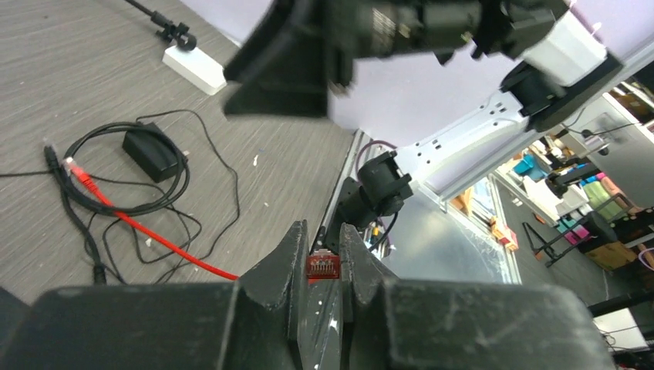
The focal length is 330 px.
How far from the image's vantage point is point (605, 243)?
13.533 feet

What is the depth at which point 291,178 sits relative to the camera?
0.600 m

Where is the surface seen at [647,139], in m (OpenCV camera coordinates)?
(0.803, -0.121, 0.826)

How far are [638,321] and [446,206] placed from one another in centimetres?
320.1

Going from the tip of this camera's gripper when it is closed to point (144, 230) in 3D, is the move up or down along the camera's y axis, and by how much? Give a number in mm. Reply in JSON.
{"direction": "down", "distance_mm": 32}

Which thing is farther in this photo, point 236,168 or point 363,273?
point 236,168

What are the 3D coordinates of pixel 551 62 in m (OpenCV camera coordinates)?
(0.252, -0.141, 0.371)

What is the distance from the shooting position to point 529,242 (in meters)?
3.740

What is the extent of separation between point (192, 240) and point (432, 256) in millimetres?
506

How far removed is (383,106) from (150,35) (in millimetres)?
509

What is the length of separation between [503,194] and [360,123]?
744 mm

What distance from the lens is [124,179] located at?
0.414m

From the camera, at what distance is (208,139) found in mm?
534

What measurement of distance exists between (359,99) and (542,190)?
1000 mm

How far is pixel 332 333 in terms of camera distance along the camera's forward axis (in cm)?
5.1

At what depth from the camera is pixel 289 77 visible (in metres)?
0.240

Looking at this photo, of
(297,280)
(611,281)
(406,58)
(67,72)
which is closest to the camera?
(297,280)

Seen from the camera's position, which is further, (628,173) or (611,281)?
(611,281)

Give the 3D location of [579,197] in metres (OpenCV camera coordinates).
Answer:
(3.152, 0.130, 4.109)

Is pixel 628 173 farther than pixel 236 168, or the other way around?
pixel 628 173

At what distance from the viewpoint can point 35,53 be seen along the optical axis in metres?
0.443

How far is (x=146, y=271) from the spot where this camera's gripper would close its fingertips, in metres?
0.304

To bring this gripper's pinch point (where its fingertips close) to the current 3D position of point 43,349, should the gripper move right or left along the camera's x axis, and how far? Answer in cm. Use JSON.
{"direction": "left", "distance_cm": 2.4}

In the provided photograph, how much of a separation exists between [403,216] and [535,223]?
13.968ft

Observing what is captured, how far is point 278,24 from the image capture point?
0.284m

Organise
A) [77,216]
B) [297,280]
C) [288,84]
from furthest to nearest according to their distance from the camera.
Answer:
[77,216]
[288,84]
[297,280]

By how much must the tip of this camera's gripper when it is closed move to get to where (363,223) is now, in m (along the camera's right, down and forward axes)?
(0.068, 0.046, 0.444)
